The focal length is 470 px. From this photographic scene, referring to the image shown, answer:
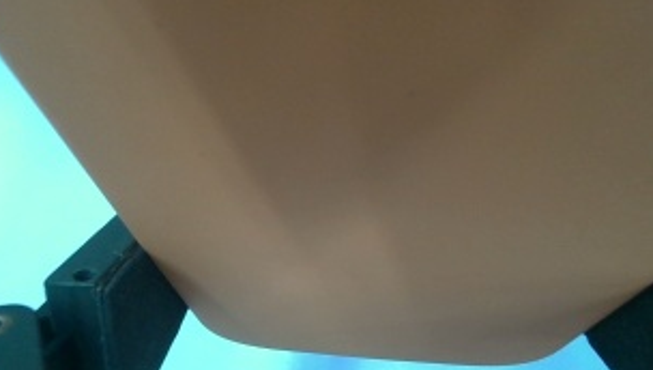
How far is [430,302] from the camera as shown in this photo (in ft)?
0.257

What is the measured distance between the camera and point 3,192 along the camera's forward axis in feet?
0.645

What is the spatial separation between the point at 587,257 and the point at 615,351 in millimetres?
27

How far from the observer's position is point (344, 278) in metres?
0.075

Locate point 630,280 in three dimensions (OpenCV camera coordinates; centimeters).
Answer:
(4.4, 1.4, 6.7)

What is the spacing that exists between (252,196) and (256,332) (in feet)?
0.159

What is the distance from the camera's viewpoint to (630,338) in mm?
74

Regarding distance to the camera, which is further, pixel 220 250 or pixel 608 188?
pixel 220 250

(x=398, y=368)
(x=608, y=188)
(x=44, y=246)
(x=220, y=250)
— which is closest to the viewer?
(x=608, y=188)

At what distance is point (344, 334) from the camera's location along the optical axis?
94 mm

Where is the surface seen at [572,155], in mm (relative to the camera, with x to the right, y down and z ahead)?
(26, -3, 49)

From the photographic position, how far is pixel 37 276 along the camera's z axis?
0.179 meters

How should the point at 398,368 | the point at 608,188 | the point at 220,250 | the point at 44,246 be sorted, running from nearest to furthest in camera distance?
1. the point at 608,188
2. the point at 220,250
3. the point at 398,368
4. the point at 44,246

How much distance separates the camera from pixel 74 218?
189 mm

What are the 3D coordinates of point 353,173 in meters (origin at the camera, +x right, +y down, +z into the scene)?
(0.003, -0.001, 0.054)

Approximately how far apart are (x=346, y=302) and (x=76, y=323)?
0.139 ft

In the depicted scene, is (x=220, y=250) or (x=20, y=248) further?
(x=20, y=248)

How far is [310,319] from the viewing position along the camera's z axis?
0.293ft

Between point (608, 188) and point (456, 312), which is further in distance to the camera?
point (456, 312)

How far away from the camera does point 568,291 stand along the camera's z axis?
0.235 ft

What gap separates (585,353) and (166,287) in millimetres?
143
